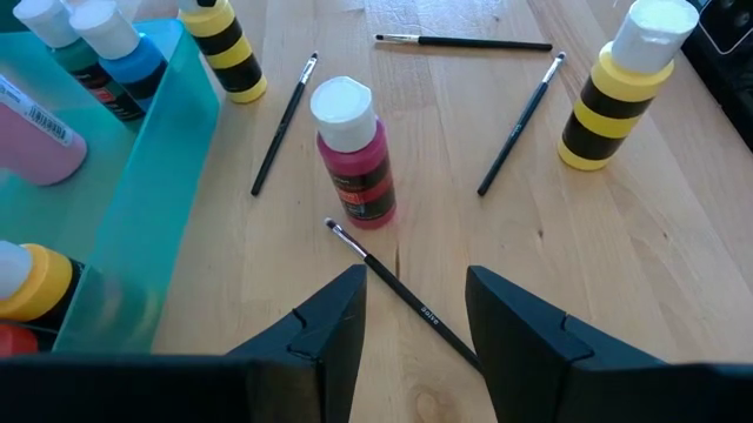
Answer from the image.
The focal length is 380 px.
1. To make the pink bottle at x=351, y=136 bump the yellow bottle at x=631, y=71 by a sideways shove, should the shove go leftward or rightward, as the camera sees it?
rightward
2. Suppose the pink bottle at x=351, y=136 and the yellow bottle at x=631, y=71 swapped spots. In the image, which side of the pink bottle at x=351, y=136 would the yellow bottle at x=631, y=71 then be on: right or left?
left
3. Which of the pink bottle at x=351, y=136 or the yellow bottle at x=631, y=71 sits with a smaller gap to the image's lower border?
the pink bottle
